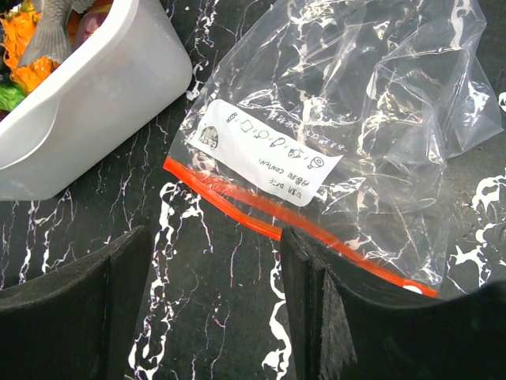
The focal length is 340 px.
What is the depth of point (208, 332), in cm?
33.8
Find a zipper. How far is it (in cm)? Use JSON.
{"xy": [240, 216], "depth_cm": 30.1}
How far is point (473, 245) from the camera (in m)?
0.26
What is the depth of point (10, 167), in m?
0.31
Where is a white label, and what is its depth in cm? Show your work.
Position in the image: (262, 152)
Opposite edges: (250, 182), (274, 130)
Size in pixels = sqrt((274 - 250)^2 + (182 - 130)^2) = 57 px
True size ≈ 4.9 cm
Distance = focal length * true size / size in pixels = 340 * 4.9 / 57 = 29.2 cm
